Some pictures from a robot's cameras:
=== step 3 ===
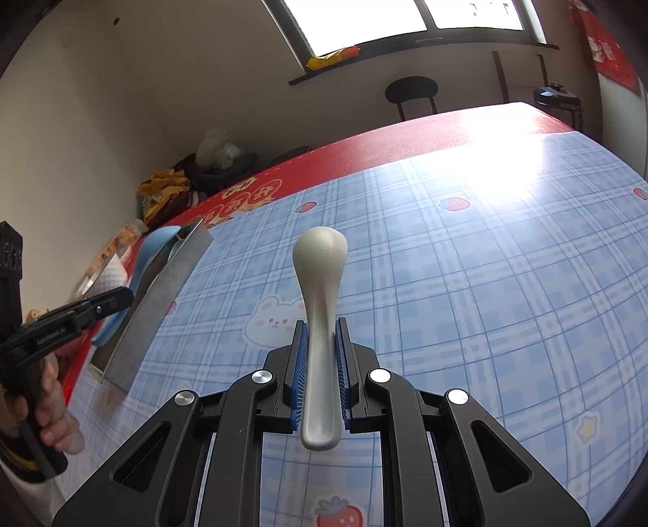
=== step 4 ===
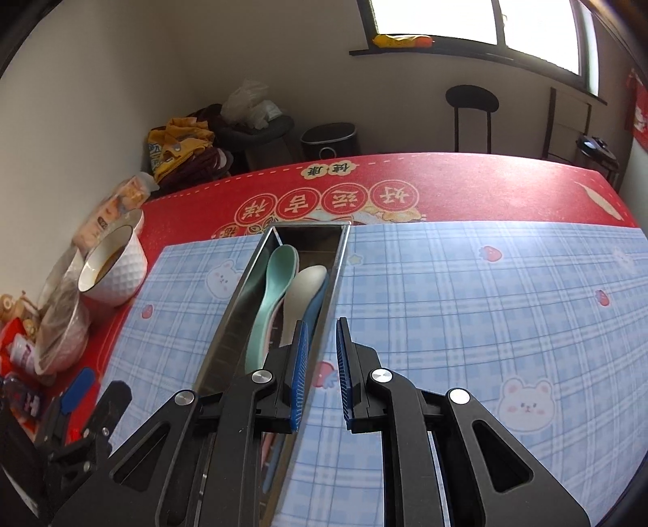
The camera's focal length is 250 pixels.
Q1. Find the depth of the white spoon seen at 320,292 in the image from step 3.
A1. 13.5 cm

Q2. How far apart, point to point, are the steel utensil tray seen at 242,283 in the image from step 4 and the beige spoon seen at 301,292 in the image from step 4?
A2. 5.9 cm

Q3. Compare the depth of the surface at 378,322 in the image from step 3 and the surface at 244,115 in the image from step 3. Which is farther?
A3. The surface at 244,115 in the image from step 3

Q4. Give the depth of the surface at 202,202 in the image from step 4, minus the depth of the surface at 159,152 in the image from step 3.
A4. -58.8 cm

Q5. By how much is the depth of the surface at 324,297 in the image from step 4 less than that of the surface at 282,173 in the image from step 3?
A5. 26.7 cm

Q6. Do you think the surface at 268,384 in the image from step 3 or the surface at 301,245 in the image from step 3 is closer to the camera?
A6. The surface at 268,384 in the image from step 3

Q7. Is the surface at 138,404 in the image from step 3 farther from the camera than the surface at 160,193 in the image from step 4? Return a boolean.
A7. False

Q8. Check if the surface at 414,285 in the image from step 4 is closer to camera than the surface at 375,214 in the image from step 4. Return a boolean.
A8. True

